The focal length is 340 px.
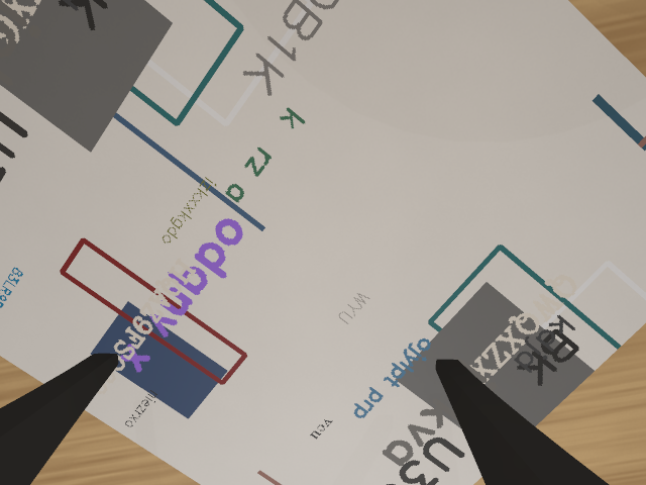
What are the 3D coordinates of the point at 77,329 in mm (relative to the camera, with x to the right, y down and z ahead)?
(-89, 32, 124)

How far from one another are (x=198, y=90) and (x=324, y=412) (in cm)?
12.1

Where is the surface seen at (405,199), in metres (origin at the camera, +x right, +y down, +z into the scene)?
(0.027, -0.014, 0.114)

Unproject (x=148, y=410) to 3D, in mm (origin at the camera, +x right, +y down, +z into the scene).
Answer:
(-66, 64, 130)

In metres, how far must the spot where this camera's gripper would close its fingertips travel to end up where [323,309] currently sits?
0.023

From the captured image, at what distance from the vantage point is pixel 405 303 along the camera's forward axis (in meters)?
0.121

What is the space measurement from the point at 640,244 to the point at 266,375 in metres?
0.137

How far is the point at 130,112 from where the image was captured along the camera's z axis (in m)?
0.109

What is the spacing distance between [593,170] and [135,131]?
0.148 m

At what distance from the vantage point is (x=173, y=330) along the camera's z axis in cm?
12.4

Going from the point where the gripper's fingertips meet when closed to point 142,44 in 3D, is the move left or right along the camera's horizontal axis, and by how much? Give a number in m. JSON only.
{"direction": "left", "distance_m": 0.041}

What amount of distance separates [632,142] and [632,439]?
111 millimetres

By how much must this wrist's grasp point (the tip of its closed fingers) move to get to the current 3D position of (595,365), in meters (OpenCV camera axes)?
(0.113, 0.007, 0.015)

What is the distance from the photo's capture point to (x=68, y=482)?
138mm

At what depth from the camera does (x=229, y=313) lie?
0.122 m

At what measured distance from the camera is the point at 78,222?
11.6cm

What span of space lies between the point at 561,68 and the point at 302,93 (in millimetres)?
80

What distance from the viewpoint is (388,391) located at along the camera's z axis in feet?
0.419

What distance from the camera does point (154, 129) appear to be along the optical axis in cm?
11.0

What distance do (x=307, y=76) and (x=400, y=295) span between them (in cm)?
7.8

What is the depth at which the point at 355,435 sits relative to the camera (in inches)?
5.19
